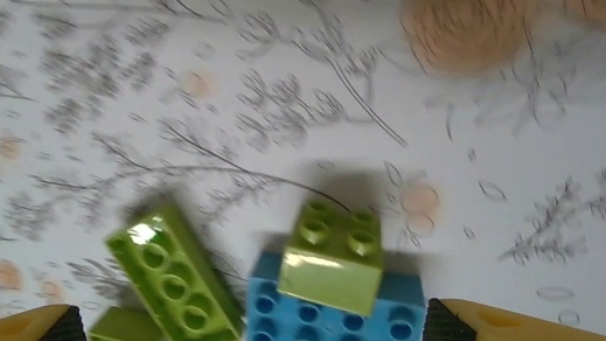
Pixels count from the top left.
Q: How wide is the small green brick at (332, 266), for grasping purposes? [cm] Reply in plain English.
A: Something like 3.1 centimetres.
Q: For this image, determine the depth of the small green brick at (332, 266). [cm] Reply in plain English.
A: That's 14.6 centimetres.
